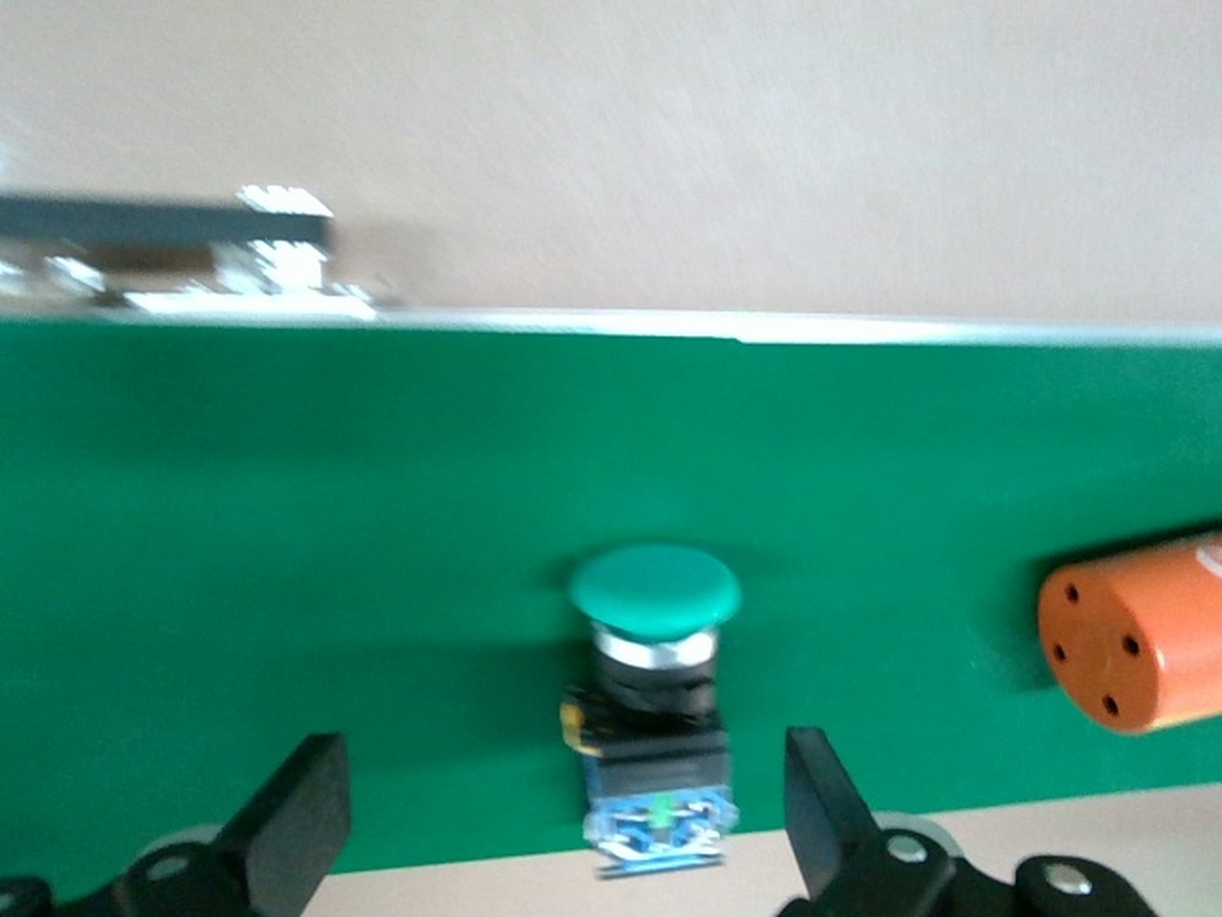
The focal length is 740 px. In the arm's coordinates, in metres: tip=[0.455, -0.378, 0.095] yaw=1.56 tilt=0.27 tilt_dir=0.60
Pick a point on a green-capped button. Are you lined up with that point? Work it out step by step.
Green-capped button: at (655, 700)
Going straight down, the gripper lands at: (558, 666)
Offset right in the image ≈ 0.024 m
Offset up in the image ≈ -0.008 m
Image right, in the arm's axes = (cos(yaw), sin(yaw)) = (cos(1.56), sin(1.56)) = (0.011, 1.000)
Image up, in the arm's axes = (-sin(yaw), cos(yaw)) = (-1.000, 0.011)
Move = offset right · image right + offset up · image up = 0.024 · (0.011, 1.000) + (-0.008) · (-1.000, 0.011) = (0.008, 0.024) m
Target = tip + move = (0.455, -0.378) + (0.008, 0.024) = (0.463, -0.354) m
Distance to move = √(0.008² + 0.024²) = 0.025 m
Lined up (within 0.02 m)? 0.025 ≥ 0.02, so no
